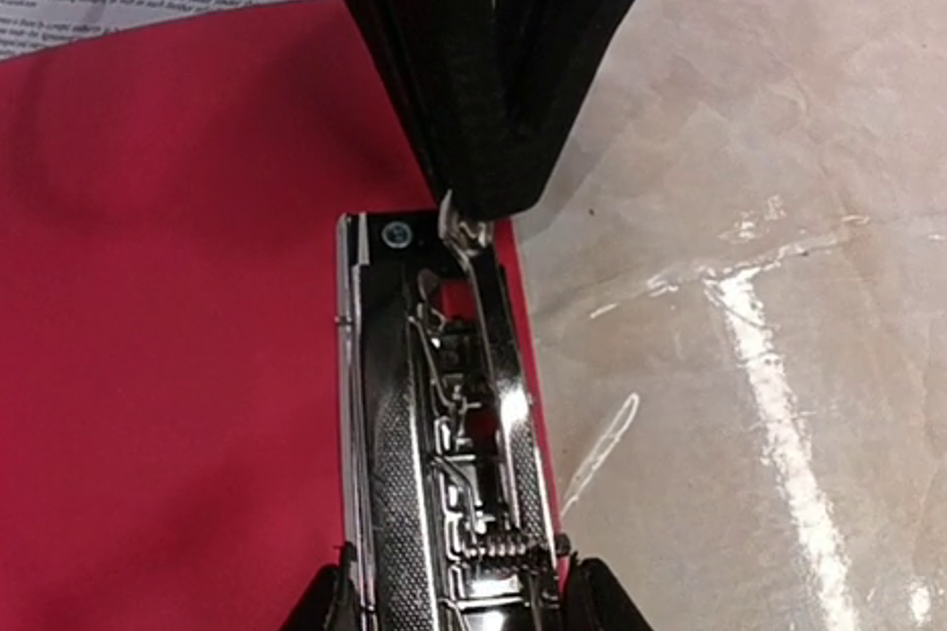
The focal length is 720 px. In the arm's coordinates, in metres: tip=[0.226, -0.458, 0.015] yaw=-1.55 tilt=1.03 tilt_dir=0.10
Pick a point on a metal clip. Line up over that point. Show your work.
Metal clip: at (441, 459)
Where the gripper would land: (463, 592)
Gap right in the picture ≈ -0.004 m
Gap up in the picture ≈ 0.021 m
Picture right, in the arm's axes = (cos(yaw), sin(yaw)) = (cos(-1.55), sin(-1.55)) = (0.021, -1.000)
Picture up, in the arm's axes = (-sin(yaw), cos(yaw)) = (1.000, 0.021)
Move = gap right × picture right + gap up × picture up = -0.004 × (0.021, -1.000) + 0.021 × (1.000, 0.021) = (0.021, 0.004) m
Goal = tip + move = (0.226, -0.458) + (0.021, 0.004) = (0.247, -0.454) m
Distance to move = √(0.021² + 0.004²) = 0.021 m
Lined up to begin with (within 0.02 m)? 0.021 ≥ 0.02, so no
